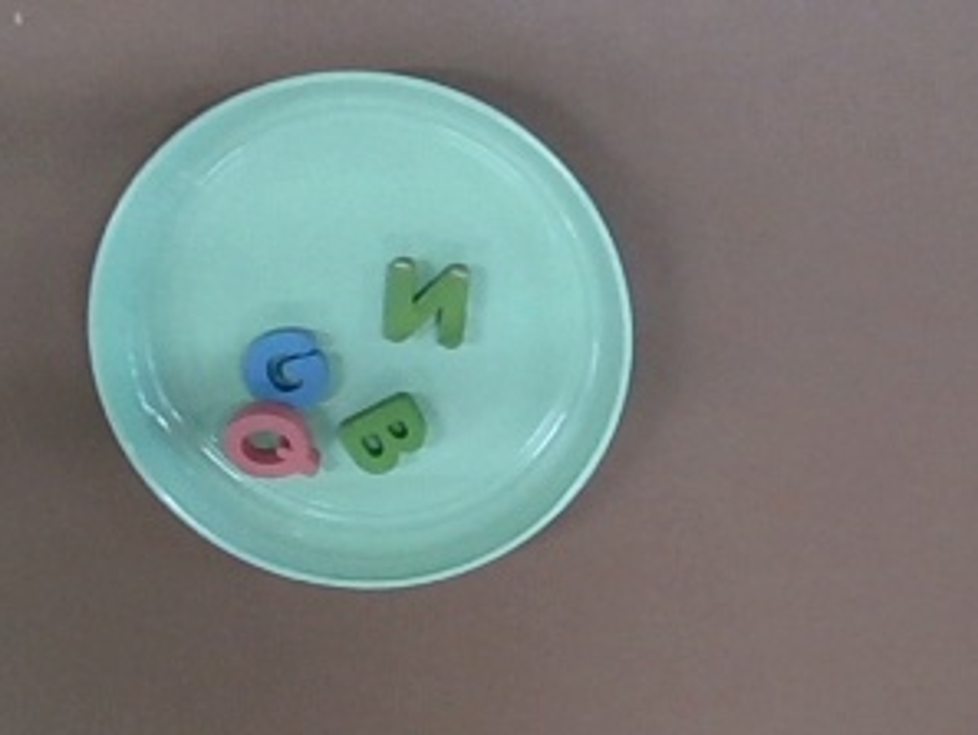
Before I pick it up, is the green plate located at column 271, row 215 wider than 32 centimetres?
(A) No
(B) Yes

(A)

